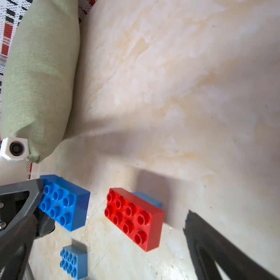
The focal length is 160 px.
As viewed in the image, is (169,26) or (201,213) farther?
(169,26)

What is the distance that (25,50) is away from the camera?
10.38 inches

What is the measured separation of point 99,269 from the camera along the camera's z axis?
23.6 centimetres

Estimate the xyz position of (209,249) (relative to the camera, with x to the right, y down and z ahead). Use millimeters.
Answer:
(32, 48, 83)

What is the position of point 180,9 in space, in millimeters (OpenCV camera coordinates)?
(47, -148, 203)

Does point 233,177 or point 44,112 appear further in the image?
point 44,112

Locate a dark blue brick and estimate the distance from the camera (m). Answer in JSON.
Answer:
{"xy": [64, 203], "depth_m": 0.133}

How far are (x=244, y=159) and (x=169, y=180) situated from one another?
0.225ft

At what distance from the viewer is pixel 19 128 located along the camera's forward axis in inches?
9.32

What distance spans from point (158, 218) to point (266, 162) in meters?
0.091

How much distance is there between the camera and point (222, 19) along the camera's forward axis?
0.169 meters

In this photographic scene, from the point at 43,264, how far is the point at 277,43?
1.887 ft

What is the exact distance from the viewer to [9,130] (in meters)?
0.253

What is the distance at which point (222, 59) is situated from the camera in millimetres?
165

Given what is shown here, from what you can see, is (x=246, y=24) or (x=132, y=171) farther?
(x=132, y=171)

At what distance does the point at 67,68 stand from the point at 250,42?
11.75 inches

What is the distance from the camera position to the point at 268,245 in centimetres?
12.9

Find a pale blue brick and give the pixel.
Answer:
(148,197)

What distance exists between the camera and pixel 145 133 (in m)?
0.214
